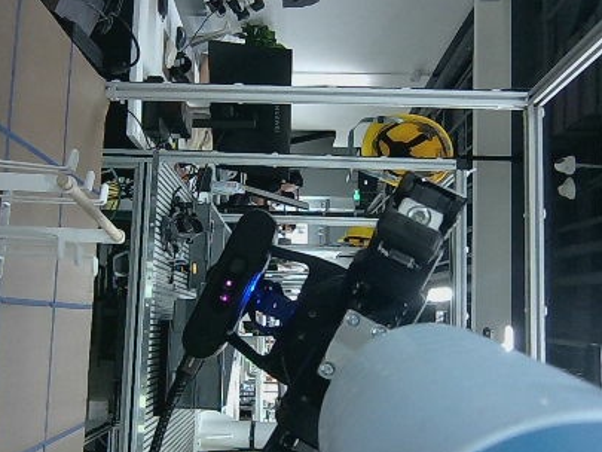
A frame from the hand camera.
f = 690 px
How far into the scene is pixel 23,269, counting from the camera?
Depth: 106.5 centimetres.
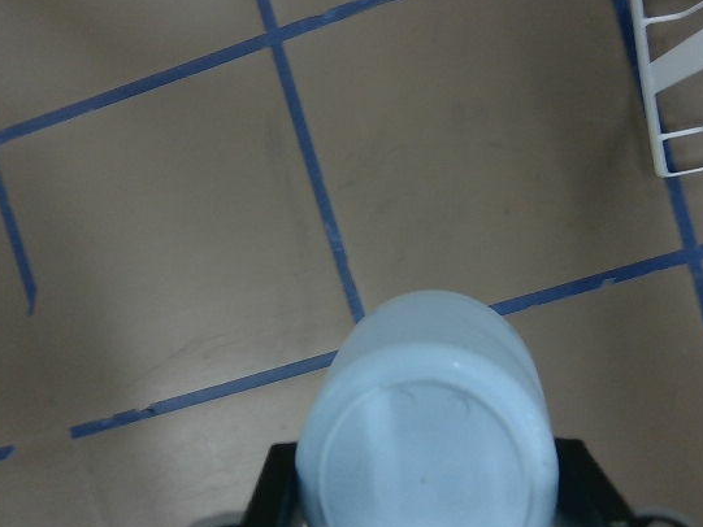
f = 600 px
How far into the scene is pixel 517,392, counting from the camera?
Depth: 13.4 centimetres.
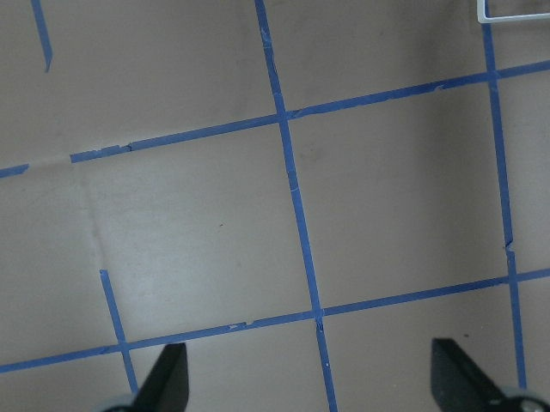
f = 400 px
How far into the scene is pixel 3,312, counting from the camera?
Depth: 49.3 centimetres.
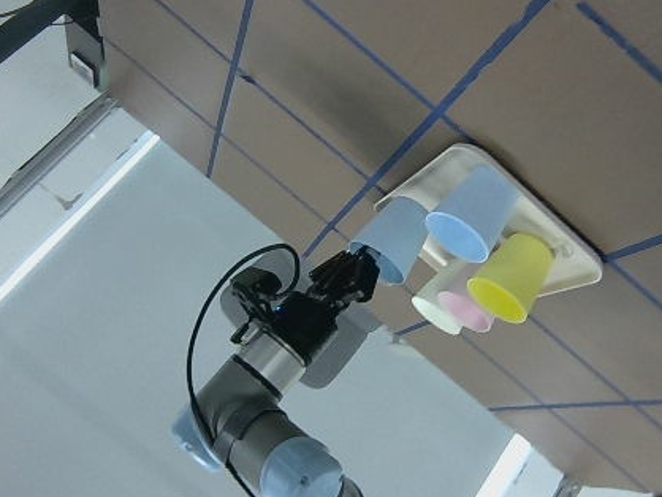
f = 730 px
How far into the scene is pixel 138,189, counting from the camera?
Depth: 248.5 centimetres.
